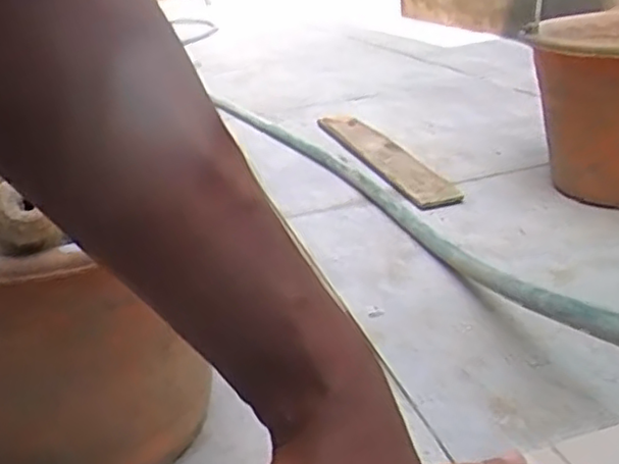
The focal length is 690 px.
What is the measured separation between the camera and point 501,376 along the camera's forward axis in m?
0.521

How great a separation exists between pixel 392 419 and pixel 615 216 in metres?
0.615

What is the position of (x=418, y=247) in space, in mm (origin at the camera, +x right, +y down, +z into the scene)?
(117, 16, 743)

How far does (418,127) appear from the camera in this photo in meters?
1.211

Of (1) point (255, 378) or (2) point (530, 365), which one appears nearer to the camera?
(1) point (255, 378)

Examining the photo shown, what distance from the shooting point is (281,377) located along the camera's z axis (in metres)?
0.216

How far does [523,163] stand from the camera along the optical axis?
0.948 m

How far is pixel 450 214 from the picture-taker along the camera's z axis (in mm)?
815

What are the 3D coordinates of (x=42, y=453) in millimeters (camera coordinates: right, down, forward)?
(-161, 133, 422)

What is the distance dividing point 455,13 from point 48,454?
6.721 feet

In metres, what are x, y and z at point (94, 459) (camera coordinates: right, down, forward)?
(-0.135, 0.143, 0.439)

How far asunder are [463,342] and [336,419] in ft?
1.248

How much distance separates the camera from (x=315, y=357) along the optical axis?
0.709 feet

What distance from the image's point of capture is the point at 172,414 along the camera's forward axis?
45.2 cm

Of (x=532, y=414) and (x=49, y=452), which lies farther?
(x=532, y=414)

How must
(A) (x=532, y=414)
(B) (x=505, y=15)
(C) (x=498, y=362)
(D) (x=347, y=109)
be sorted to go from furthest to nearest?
(B) (x=505, y=15)
(D) (x=347, y=109)
(C) (x=498, y=362)
(A) (x=532, y=414)

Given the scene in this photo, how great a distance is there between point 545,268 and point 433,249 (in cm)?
11.1

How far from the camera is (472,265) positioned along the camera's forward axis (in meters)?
0.628

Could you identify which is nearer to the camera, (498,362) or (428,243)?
(498,362)

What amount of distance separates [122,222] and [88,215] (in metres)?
0.012

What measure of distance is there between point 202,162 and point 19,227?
15.3cm

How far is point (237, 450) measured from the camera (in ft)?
1.533

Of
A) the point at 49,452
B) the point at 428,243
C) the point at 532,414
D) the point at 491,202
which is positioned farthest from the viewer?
the point at 491,202
